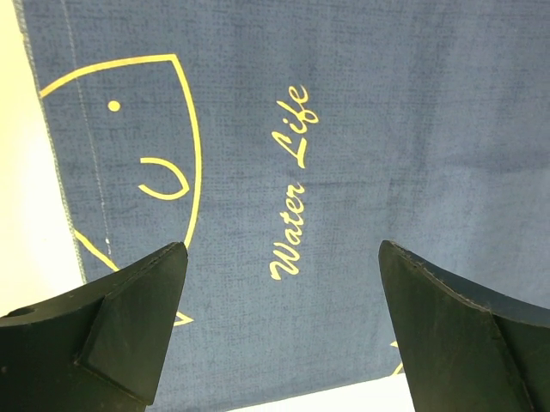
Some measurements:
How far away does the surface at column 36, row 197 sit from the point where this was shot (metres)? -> Depth: 0.223m.
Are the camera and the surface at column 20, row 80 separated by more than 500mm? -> no
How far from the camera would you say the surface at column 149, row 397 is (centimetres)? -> 11.1cm, roughly.
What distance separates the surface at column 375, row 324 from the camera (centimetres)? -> Close to 33.8cm.
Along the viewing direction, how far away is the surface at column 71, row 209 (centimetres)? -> I'd say 22.8cm.
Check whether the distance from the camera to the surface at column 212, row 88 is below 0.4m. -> yes
